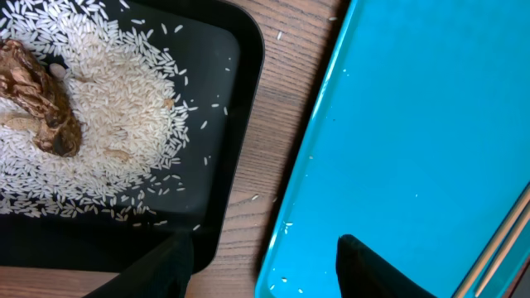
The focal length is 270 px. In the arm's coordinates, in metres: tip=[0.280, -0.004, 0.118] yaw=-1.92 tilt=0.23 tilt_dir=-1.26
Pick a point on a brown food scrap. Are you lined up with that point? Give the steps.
Brown food scrap: pixel (30, 88)
Going straight down, the gripper lands at: (239, 156)
Gap right in the picture ≈ -0.119 m
Gap up in the picture ≈ 0.046 m
Picture right, in the arm's axes = (cos(yaw), sin(yaw)) = (cos(-1.92), sin(-1.92)) = (-0.342, -0.940)
Picture up, in the arm's axes = (-sin(yaw), cos(yaw)) = (0.940, -0.342)
Move = gap right * picture right + gap up * picture up = -0.119 * (-0.342, -0.940) + 0.046 * (0.940, -0.342) = (0.084, 0.096) m
New position = tip + move = (0.280, -0.004) + (0.084, 0.096) = (0.364, 0.092) m
Distance to move = sqrt(0.084^2 + 0.096^2) = 0.128 m
Lined up (within 0.02 m)? 0.128 >= 0.02, so no
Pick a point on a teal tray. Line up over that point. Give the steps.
Teal tray: pixel (411, 176)
Going straight down, the gripper lands at: (239, 156)
Gap right in the picture ≈ 0.164 m
Gap up in the picture ≈ -0.039 m
Picture right, in the arm's axes = (cos(yaw), sin(yaw)) = (cos(-1.92), sin(-1.92)) = (-0.342, -0.940)
Picture up, in the arm's axes = (-sin(yaw), cos(yaw)) = (0.940, -0.342)
Move = gap right * picture right + gap up * picture up = 0.164 * (-0.342, -0.940) + (-0.039) * (0.940, -0.342) = (-0.093, -0.141) m
New position = tip + move = (0.280, -0.004) + (-0.093, -0.141) = (0.187, -0.145) m
Distance to move = sqrt((-0.093)^2 + (-0.141)^2) = 0.169 m
Lined up already (within 0.02 m)? 0.169 >= 0.02, so no
